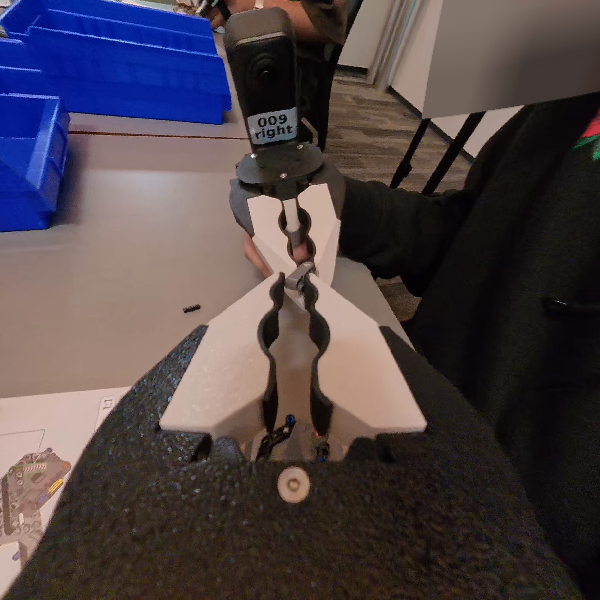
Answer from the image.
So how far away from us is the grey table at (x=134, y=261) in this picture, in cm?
roughly 28.4 centimeters
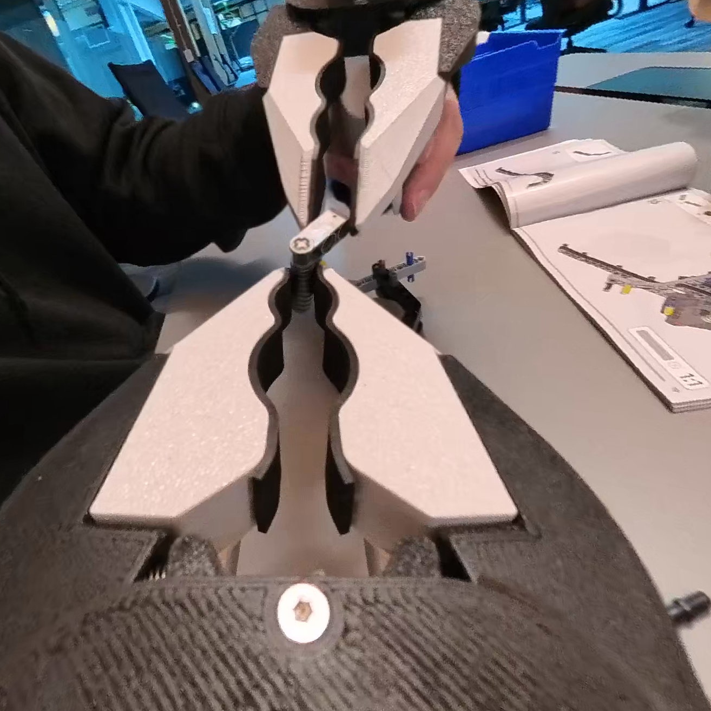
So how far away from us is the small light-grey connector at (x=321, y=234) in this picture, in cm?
roughly 12.8 centimeters
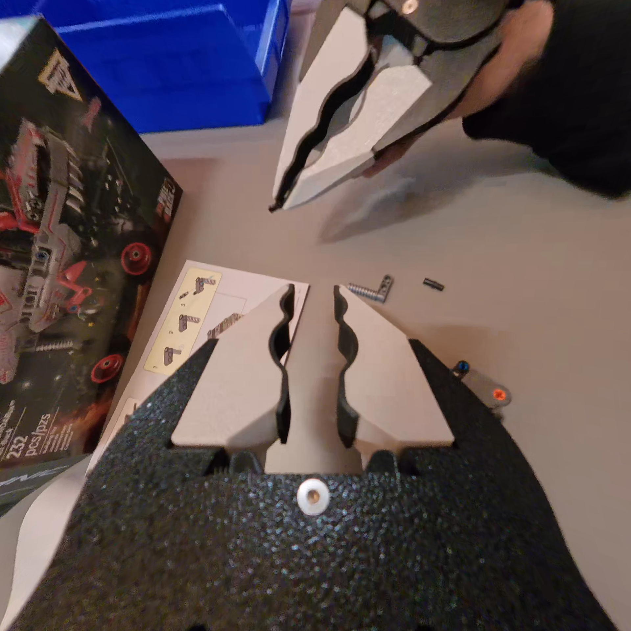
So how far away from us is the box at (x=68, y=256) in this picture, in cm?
roughly 18.2 centimeters
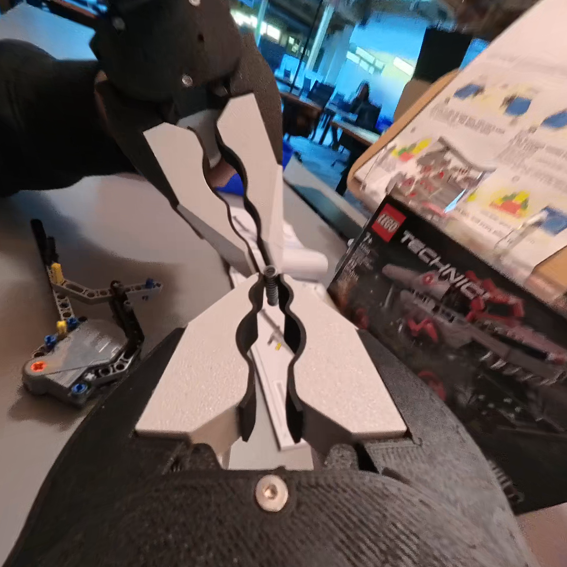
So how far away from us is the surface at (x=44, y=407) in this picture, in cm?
roughly 15.4 centimeters
